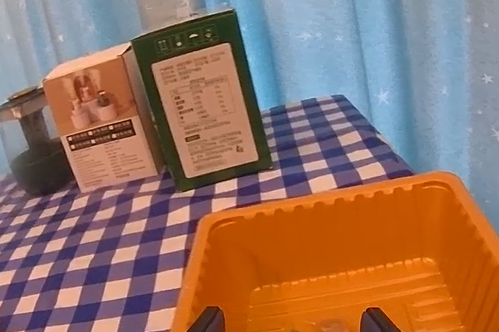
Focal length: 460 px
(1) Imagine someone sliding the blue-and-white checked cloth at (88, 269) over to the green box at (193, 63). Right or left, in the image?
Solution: Right.
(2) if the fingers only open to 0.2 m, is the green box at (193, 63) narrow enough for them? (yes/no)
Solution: Yes.
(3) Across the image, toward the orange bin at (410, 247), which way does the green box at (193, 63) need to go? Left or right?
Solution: Right.
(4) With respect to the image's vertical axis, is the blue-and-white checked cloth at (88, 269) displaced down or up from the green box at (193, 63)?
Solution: Down.
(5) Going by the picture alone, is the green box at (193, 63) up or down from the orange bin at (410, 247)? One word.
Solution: Up.
